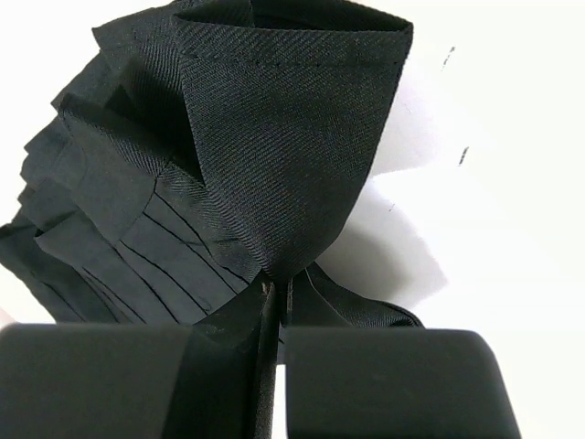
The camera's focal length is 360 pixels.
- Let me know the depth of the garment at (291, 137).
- 9.5 cm
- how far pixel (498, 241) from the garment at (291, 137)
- 10.0 cm
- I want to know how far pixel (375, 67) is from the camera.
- 8.5 cm
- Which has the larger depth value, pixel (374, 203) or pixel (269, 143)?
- Pixel (374, 203)
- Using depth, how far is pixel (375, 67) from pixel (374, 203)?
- 7.9 cm
